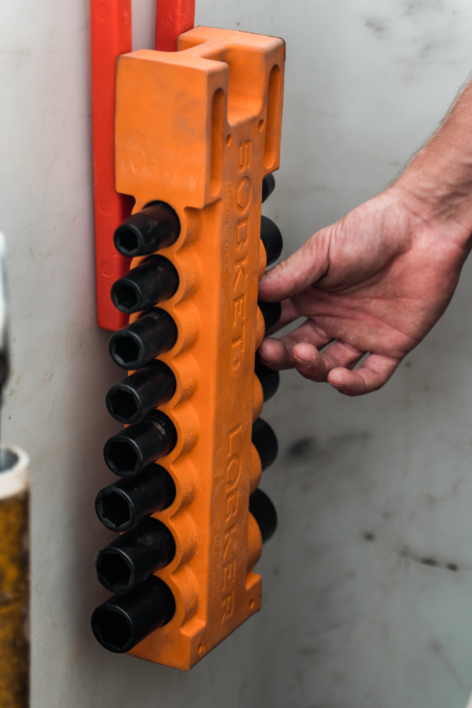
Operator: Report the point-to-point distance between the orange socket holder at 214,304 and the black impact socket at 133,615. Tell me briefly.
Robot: It's about 201 mm.
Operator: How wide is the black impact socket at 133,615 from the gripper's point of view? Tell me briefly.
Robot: Probably around 32 mm.
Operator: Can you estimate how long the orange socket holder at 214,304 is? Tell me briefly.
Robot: Looks like 382 mm.
